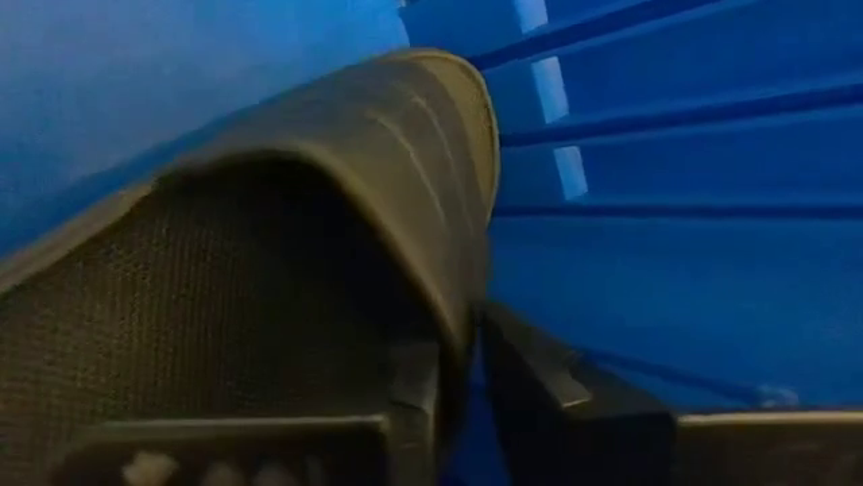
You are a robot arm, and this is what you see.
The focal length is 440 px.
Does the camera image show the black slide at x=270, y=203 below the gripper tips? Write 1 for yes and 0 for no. 0
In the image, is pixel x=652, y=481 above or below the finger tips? below
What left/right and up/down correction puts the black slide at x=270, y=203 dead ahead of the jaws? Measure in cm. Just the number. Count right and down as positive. [-5.5, -2.2]
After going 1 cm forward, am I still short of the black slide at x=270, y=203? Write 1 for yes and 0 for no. 1
